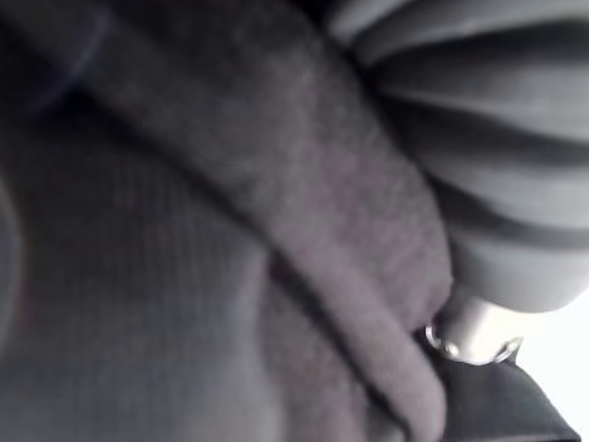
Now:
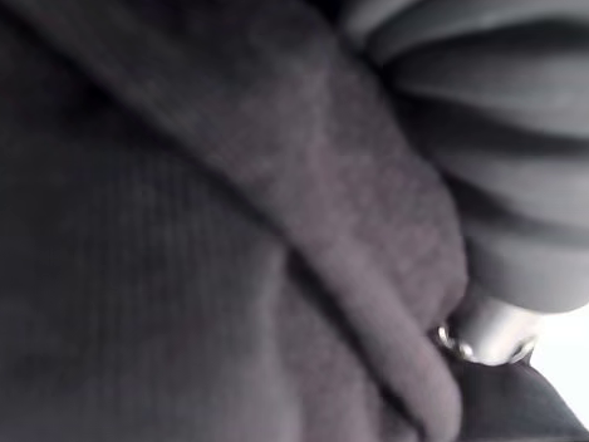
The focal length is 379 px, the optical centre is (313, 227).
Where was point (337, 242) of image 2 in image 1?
moved
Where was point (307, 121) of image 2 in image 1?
moved
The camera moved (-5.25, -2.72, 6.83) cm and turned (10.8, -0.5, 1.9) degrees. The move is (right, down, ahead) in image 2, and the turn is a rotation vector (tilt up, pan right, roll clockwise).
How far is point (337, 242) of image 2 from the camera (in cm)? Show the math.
Match in image 1: it moved, so can't triangulate
Depth by eye: about 6.5 cm
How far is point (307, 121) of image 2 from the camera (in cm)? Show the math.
Match in image 1: it moved, so can't triangulate
Depth by eye: about 6.9 cm
